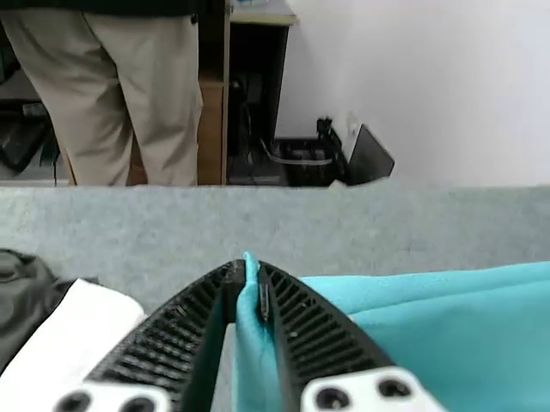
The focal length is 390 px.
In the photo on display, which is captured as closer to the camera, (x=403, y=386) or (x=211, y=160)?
(x=403, y=386)

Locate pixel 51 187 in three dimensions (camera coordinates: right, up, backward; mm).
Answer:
(-345, 23, -637)

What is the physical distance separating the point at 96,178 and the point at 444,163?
0.877 meters

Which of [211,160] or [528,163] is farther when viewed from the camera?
[211,160]

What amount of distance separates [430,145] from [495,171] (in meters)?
0.204

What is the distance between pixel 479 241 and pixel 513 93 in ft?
1.191

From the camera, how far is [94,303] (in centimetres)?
43.0

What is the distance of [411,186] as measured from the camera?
25.76 inches

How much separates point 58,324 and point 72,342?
30mm

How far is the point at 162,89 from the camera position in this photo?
0.854m

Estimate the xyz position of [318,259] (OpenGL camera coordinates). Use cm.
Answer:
(7.3, -7.9, -53.0)

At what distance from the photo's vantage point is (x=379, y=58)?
3.719 ft

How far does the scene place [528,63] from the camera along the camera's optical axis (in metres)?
0.709

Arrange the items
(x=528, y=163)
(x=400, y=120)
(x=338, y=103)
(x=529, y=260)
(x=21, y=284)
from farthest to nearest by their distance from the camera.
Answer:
(x=338, y=103) > (x=400, y=120) > (x=528, y=163) > (x=529, y=260) > (x=21, y=284)

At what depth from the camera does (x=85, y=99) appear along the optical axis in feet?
2.897

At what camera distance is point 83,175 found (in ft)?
3.341

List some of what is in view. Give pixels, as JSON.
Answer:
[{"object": "teal cloth", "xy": [413, 327]}]

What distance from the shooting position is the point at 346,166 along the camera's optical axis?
139.6cm
